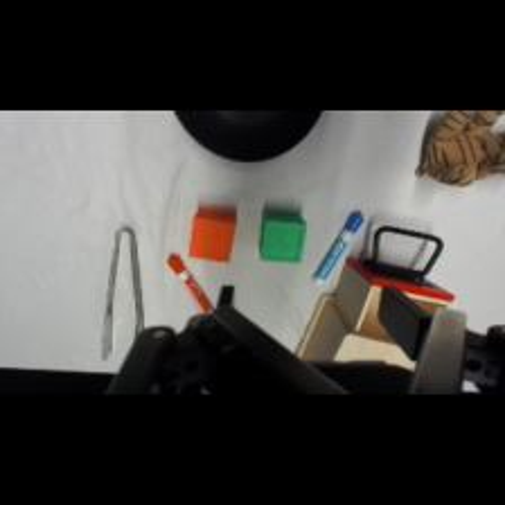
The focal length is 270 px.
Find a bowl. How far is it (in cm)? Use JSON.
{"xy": [249, 129], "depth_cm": 34.9}
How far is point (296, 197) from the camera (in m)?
0.40
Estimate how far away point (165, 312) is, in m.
0.46
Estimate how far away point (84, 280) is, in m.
0.43
